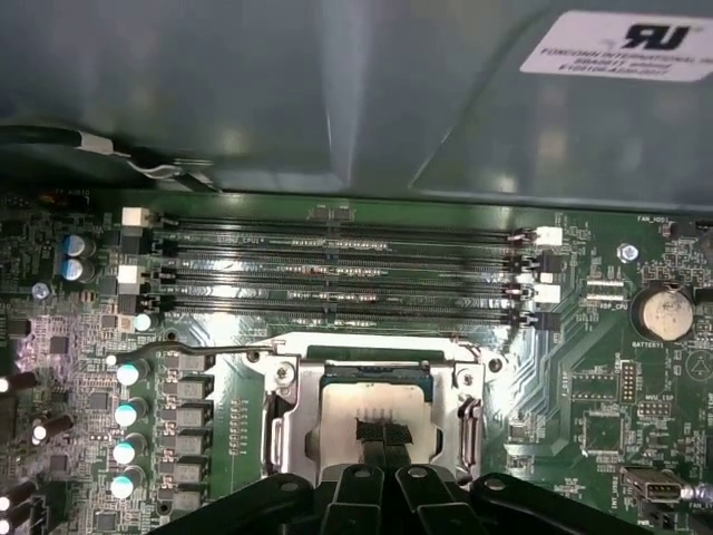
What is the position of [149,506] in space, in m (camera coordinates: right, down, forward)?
(-0.080, 0.091, 0.171)

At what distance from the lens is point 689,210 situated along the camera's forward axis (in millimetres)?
175

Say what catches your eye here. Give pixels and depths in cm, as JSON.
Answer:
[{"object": "cpu", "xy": [345, 407], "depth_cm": 16.5}, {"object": "round battery", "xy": [662, 312], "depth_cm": 17.2}, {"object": "case wall", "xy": [279, 89], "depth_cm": 9.2}, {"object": "green circuit board", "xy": [578, 367], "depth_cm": 17.7}]

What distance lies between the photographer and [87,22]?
73 millimetres

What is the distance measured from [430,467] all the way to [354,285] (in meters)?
0.076

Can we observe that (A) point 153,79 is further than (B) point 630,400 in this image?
No

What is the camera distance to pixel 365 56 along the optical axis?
0.073 m

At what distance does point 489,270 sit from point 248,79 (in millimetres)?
120

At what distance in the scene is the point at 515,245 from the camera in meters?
0.172

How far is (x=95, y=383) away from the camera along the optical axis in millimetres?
172

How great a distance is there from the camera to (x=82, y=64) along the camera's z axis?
0.282ft

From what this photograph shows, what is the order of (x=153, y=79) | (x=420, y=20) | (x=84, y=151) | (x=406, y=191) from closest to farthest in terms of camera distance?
(x=420, y=20), (x=153, y=79), (x=84, y=151), (x=406, y=191)

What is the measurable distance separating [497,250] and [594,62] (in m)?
0.109

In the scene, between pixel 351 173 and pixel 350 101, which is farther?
pixel 351 173

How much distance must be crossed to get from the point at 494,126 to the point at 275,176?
88 mm

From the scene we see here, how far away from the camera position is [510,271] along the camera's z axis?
0.568ft

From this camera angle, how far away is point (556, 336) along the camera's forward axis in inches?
6.99

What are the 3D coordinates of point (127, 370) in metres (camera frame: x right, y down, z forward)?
(-0.085, 0.036, 0.164)
